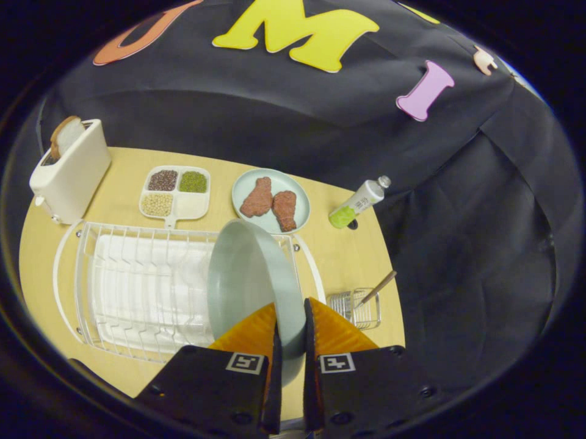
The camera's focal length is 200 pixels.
(1) Looking at this photo, what's the depth of the dish rack seen at [144, 292]? Tell me briefly.
Solution: About 10.2in.
(2) Give me the depth of the surface at [280, 297]. Tell me briefly.
Solution: Looks like 4.2in.
(3) Is the distance from the camera to the surface at [373, 318] smaller than the distance from the camera to the surface at [436, 166]?
Solution: Yes
(4) Compute the norm of the vector from the dish rack seen at [144, 292] to the surface at [436, 166]. Tell me briefly.
Solution: About 45.9in.
(5) Need depth of the surface at [231, 181] from the camera. Answer in a sentence.
Solution: I'd say 20.2in.
(6) Which object, the surface at [373, 300] or the surface at [178, 237], has more distance to the camera? Answer in a sentence.
Solution: My answer is the surface at [373, 300].
(7) What distance separates the surface at [136, 194] from the camera? Answer in a sentence.
Solution: It's roughly 14.1in from the lens.
